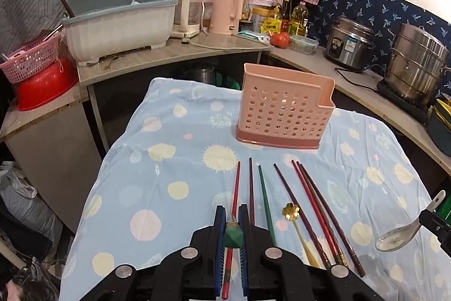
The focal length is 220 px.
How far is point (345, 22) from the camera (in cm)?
80.6
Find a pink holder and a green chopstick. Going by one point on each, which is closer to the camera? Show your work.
Pink holder: at (288, 107), depth ≈ 37.8 cm
Green chopstick: at (265, 196), depth ≈ 33.6 cm
Depths: 33.6 < 37.8
Closer to the camera: green chopstick
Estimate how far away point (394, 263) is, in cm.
25.1
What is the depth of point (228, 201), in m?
0.328
